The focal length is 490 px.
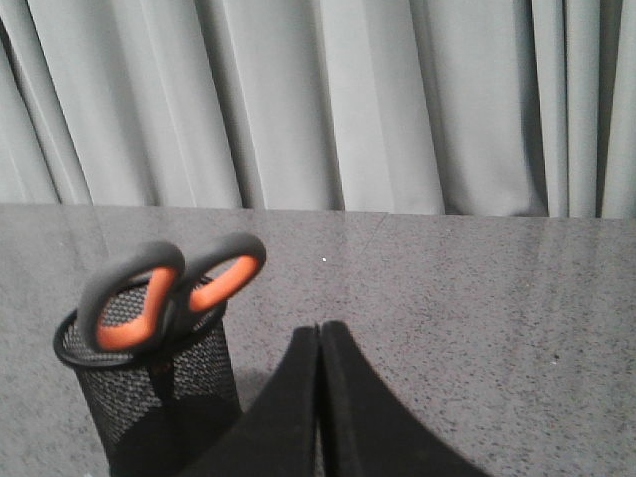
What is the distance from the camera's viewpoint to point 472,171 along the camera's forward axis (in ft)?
1.959

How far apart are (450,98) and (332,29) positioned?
6.26 inches

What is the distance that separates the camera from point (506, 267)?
1.470 ft

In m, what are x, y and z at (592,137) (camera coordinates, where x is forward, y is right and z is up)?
(0.511, 0.287, 0.106)

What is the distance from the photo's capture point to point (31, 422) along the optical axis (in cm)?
33.8

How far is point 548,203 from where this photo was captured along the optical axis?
558 millimetres

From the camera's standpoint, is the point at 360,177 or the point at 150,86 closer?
the point at 360,177

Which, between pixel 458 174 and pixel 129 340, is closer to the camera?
pixel 129 340

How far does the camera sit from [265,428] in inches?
2.86

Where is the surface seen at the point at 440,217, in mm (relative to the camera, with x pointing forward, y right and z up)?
(569, 143, 25)

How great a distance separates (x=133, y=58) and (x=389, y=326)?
0.561m

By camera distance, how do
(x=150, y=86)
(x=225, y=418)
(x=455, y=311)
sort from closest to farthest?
(x=225, y=418) → (x=455, y=311) → (x=150, y=86)

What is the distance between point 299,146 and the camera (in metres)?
0.647

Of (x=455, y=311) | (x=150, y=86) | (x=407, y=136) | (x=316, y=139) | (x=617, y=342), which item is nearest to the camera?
(x=617, y=342)

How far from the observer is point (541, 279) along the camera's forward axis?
0.421 meters

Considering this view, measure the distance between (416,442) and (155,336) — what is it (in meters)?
0.172

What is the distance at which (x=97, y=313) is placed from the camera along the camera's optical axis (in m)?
0.175

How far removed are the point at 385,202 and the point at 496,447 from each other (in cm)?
37.9

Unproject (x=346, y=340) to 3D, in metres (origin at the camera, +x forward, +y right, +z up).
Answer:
(0.102, 0.006, -0.021)

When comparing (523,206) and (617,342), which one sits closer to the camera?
(617,342)

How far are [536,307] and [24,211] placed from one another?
30.72 inches

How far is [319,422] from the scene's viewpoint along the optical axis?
0.090 metres

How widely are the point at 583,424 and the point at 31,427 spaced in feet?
1.132
